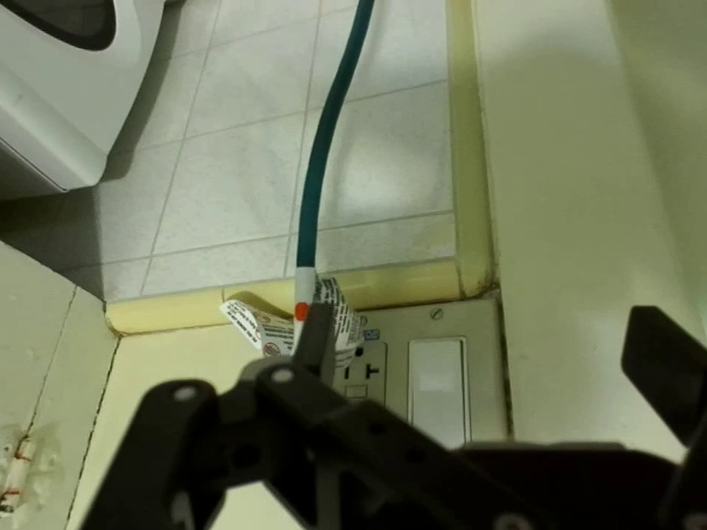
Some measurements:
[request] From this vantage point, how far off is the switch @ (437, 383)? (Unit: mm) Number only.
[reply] 288
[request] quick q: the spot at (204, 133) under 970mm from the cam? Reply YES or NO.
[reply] YES
